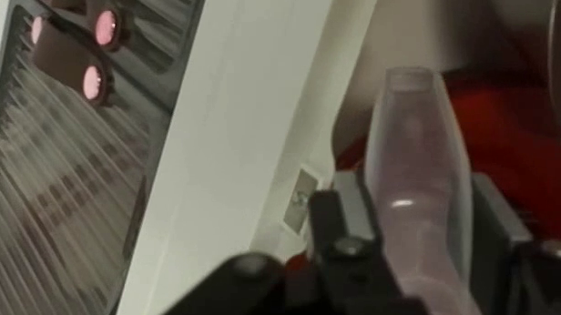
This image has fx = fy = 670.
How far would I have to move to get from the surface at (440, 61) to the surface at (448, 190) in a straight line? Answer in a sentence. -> It's about 0.118 m.
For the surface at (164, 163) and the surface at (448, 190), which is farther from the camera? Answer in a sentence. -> The surface at (164, 163) is the farther one.
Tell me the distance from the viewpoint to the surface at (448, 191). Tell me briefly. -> Roughly 0.167 m from the viewpoint.
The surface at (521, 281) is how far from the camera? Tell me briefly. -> 0.131 m or so.
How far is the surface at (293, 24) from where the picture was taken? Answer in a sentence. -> It's roughly 0.197 m from the lens.
